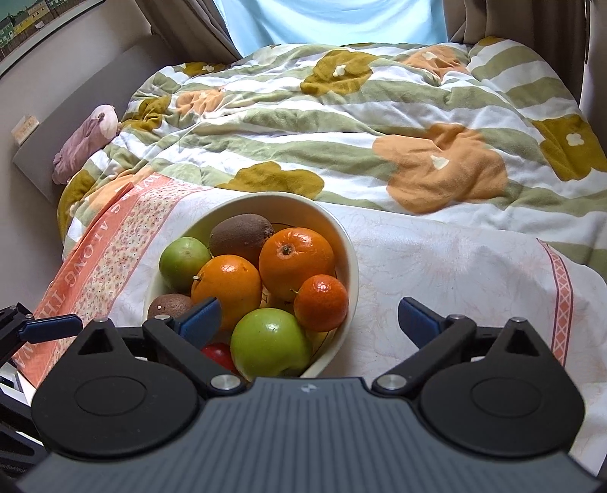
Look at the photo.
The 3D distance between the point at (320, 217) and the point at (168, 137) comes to 938mm.
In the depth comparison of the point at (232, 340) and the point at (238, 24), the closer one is the point at (232, 340).
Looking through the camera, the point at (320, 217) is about 235mm away.
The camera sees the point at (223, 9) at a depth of 1137mm.
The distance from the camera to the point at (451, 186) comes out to 454mm.
